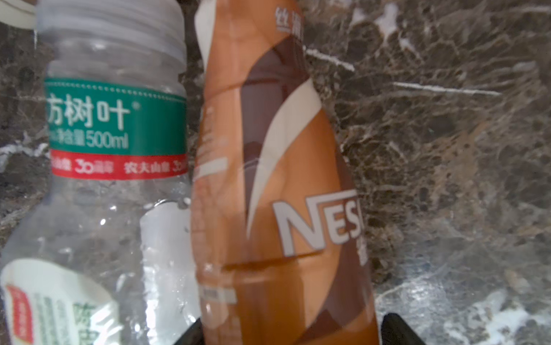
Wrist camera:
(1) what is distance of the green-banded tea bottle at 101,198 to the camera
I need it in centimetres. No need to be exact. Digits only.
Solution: 8
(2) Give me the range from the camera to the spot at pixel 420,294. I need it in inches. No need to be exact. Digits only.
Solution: 4
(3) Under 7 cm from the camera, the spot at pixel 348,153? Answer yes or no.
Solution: no
